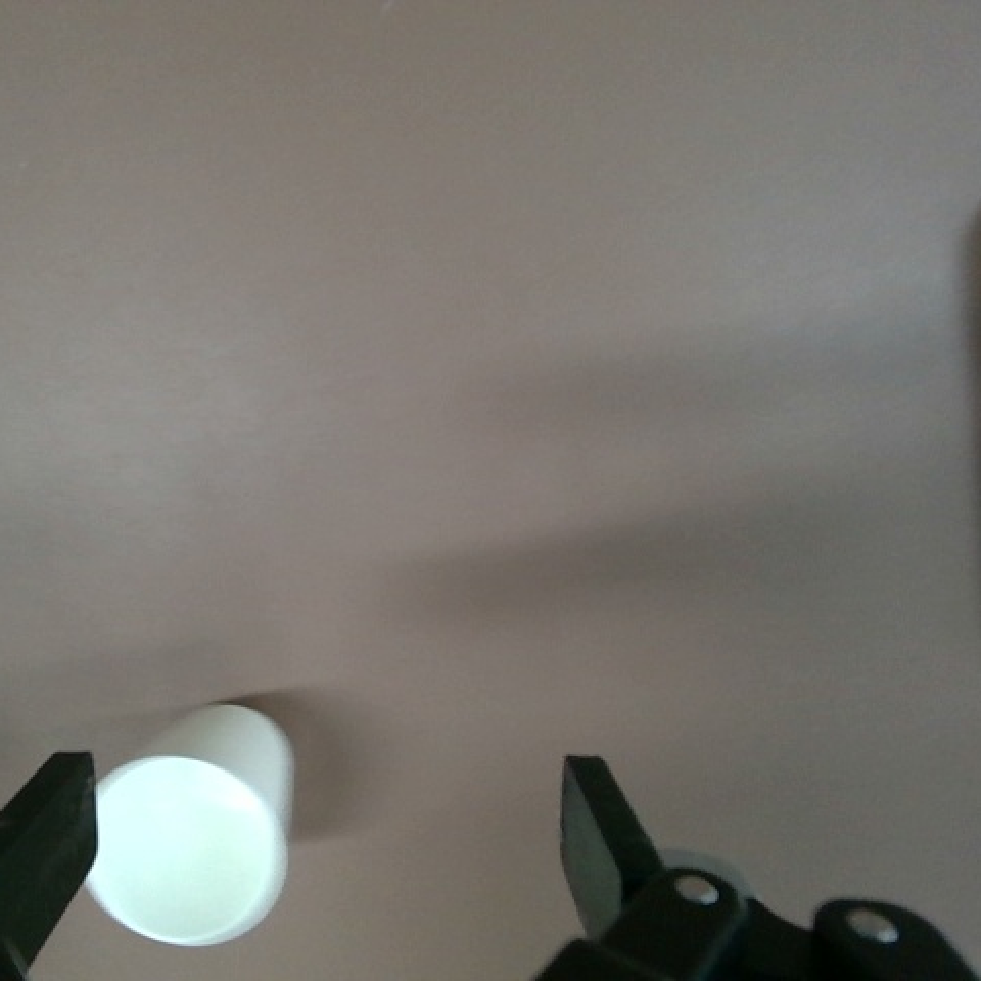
What side-to-side motion aligns the claw with the white cup at (199, 847)? I need it in millimetres. Use signs: + is right.
-58
How far in the gripper's pointing direction does the white cup at (199, 847) lie beyond the fingertips? I need it in millimetres.
128
Up or down, and how much, to bring the fingers in line with the white cup at (199, 847) in the wrist camera picture? I need it in millimetres. Use signs: + is down.
81
